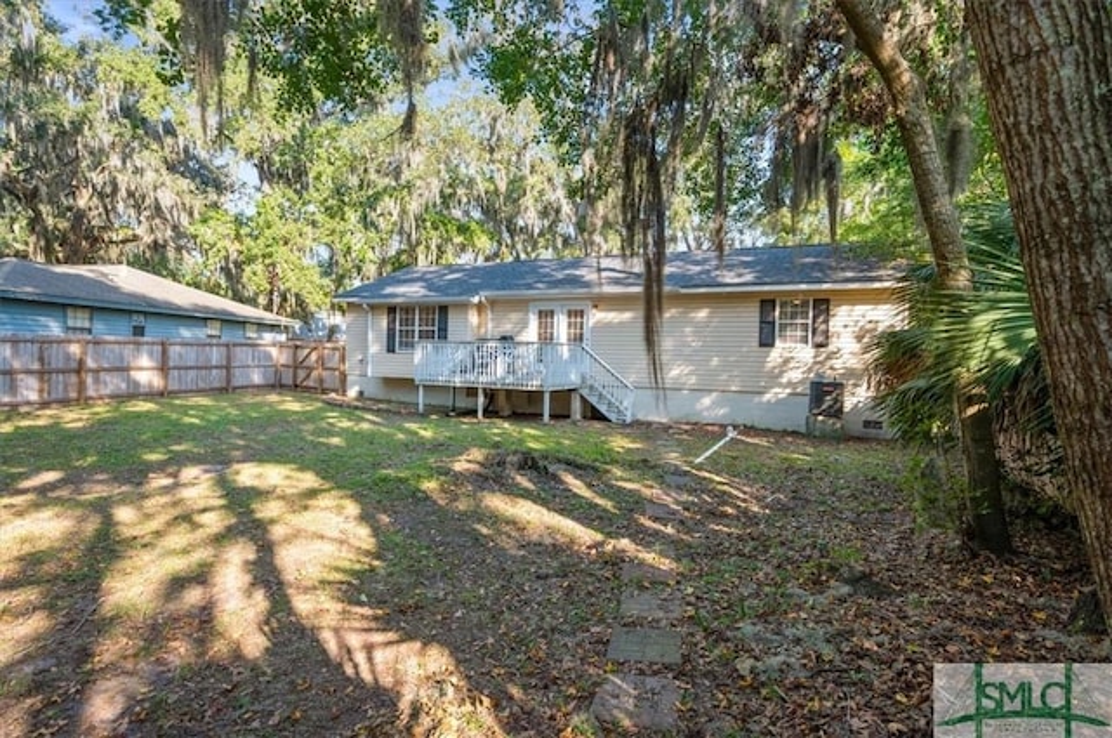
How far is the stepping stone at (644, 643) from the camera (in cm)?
330.7
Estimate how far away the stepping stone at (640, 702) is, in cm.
278.3
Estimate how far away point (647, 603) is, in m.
3.80
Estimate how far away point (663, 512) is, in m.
5.97
